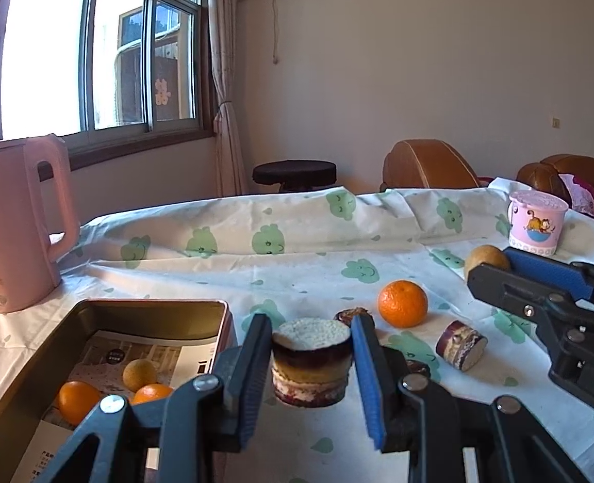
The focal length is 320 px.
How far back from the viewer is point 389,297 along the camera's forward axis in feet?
0.878

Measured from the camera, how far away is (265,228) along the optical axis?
16.97 inches

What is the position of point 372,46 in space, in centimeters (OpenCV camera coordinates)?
(57.7, -154.9, 210.2)

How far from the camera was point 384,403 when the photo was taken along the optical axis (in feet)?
0.232

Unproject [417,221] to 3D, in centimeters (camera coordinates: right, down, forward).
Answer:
(18.0, -3.0, 44.6)

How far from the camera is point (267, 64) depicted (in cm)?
231.0

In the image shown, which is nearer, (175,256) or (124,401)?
(124,401)

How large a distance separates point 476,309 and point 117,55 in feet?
6.234

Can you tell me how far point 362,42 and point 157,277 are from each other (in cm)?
248.2

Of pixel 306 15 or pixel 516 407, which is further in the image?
pixel 306 15

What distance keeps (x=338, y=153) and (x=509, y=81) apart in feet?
5.384

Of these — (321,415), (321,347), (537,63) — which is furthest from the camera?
(537,63)

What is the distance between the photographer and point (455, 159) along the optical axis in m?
1.327

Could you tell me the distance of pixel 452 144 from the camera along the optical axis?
7.410 ft

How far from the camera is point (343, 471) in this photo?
0.143 metres

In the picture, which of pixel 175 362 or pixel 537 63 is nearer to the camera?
pixel 175 362

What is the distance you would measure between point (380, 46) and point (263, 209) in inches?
91.67

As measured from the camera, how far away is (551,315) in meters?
0.088

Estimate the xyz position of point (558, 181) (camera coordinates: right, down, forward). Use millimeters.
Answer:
(1969, -458, 1743)

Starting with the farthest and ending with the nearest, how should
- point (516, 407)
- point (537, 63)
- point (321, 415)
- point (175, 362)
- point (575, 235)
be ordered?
point (537, 63) → point (575, 235) → point (175, 362) → point (321, 415) → point (516, 407)

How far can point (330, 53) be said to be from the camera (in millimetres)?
2191

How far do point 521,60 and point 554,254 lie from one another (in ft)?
8.508

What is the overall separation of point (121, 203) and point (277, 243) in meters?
1.303
